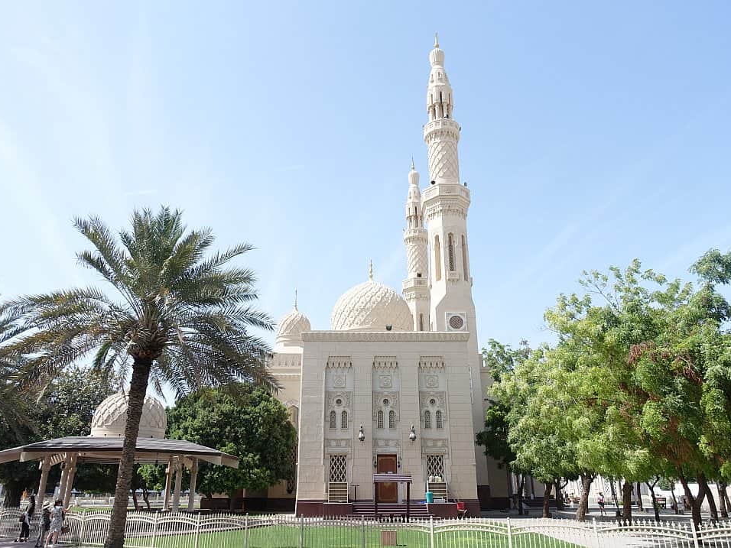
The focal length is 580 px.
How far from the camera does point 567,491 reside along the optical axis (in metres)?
60.3

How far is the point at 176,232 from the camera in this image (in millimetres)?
15011

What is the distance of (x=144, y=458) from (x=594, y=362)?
57.8ft

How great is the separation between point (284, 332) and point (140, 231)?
25892mm

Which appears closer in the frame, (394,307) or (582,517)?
(582,517)

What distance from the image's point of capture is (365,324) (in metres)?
31.6

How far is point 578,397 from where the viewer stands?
50.4 ft

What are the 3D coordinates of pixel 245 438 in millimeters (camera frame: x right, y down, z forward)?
(-5640, 7698, 27144)

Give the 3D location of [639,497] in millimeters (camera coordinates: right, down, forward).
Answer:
(17140, 13967, 36527)

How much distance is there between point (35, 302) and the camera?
13404 mm

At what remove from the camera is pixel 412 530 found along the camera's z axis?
1447cm

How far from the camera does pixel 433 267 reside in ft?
109

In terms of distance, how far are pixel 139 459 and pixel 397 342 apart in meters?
12.1

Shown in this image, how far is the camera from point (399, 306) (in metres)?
32.8

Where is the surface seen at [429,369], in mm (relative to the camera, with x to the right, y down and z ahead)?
(2973, 4456, 27111)

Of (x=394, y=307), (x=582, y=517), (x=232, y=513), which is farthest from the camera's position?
(x=394, y=307)

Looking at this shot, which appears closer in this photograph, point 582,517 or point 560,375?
point 560,375

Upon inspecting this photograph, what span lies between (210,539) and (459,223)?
77.1 feet

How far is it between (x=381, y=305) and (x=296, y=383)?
6.81 meters

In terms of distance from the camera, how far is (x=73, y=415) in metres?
31.8

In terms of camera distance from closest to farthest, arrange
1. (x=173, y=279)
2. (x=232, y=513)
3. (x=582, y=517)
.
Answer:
(x=173, y=279), (x=582, y=517), (x=232, y=513)

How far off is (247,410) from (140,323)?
48.3ft

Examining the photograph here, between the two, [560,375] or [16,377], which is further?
[560,375]
